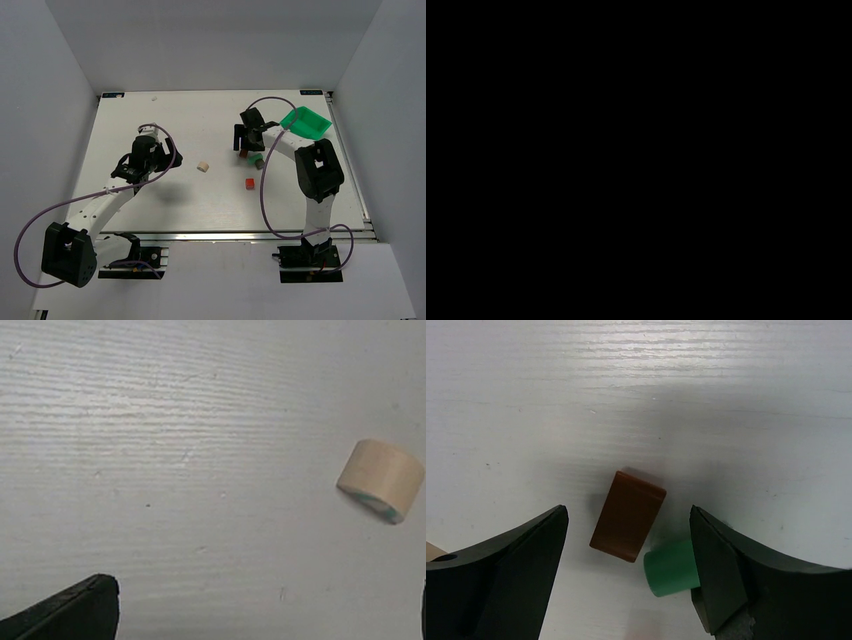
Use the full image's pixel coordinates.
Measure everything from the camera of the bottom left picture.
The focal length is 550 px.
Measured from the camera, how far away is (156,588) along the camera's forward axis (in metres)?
0.26

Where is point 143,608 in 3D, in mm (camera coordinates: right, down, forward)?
(-32, 61, 262)

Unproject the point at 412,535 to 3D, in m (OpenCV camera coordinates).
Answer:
(0.113, 0.031, 0.300)

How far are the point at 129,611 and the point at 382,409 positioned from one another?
17.1 centimetres

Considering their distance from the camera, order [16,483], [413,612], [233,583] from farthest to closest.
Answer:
[413,612] → [233,583] → [16,483]

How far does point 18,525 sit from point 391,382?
205mm

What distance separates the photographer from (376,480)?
277 millimetres

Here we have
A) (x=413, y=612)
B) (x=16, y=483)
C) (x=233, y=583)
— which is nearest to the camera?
(x=16, y=483)

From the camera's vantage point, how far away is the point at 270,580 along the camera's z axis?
0.28 meters

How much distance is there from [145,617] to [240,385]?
0.12m

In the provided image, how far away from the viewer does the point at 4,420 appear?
0.25 metres

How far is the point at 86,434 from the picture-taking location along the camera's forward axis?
0.857 ft

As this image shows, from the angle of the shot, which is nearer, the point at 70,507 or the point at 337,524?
the point at 70,507

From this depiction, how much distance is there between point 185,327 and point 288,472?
0.09 m

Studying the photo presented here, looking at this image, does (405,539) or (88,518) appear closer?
(88,518)

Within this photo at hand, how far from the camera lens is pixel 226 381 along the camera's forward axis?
0.28m

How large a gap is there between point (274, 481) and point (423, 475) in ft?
0.27

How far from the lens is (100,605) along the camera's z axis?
0.14 meters

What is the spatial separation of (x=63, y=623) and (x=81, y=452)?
0.15m

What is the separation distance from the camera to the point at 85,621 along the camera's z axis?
12.9 cm

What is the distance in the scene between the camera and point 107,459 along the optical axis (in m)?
0.26

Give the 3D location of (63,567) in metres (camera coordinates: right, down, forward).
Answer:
(-0.066, 0.040, 0.255)
